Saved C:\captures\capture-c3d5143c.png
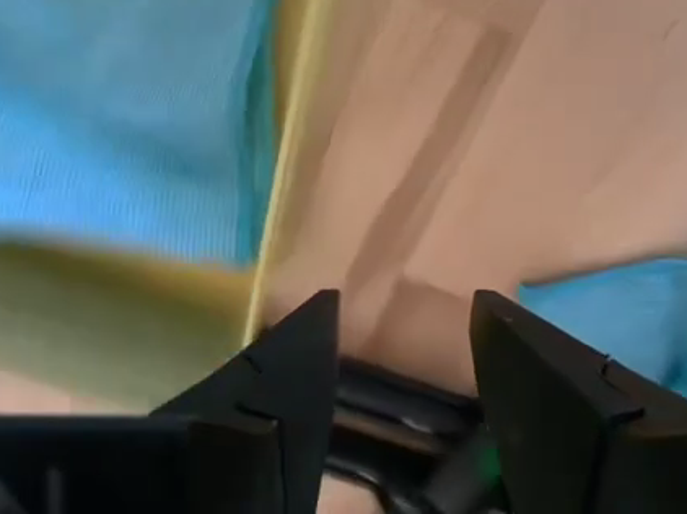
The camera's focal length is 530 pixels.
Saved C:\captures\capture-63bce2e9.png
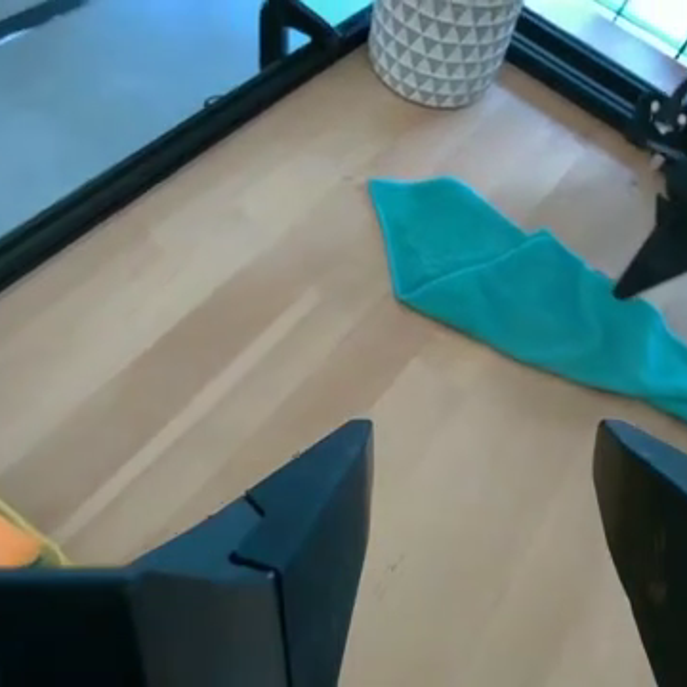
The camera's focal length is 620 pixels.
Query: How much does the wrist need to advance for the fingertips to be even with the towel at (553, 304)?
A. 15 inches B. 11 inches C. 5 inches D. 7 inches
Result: A.
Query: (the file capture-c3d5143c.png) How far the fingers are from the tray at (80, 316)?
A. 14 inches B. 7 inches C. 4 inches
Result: B.
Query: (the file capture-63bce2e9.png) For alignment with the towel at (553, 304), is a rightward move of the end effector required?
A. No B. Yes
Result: B.
